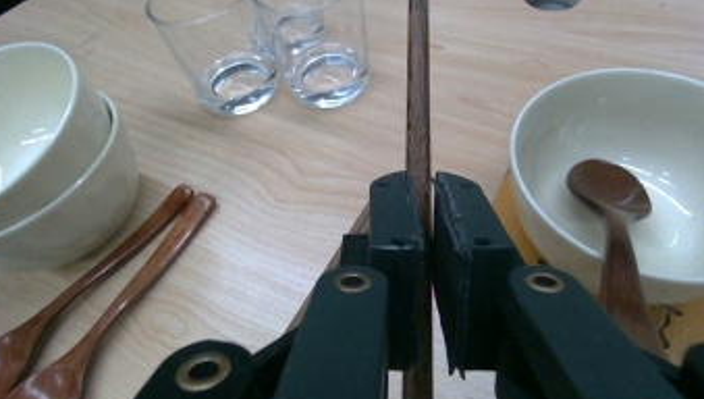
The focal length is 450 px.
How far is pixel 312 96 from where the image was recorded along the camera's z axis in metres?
0.34

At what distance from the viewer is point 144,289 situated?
269mm

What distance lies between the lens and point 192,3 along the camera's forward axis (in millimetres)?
335

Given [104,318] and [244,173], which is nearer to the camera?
[104,318]

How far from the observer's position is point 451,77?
13.41 inches

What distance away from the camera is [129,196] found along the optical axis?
0.960 feet

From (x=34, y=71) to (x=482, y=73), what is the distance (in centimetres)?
29.7

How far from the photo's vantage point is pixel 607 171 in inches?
9.35

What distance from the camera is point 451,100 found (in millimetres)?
326

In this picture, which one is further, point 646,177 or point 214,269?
point 214,269

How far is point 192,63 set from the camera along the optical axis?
1.038 ft

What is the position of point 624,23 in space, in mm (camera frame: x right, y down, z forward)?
(222, -143, 347)

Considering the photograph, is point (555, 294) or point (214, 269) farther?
point (214, 269)

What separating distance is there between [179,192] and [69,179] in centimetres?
7.4

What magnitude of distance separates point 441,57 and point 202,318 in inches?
10.19

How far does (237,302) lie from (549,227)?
17.1 cm

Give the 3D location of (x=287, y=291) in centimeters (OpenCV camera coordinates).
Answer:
(-3.6, 5.2, 25.8)
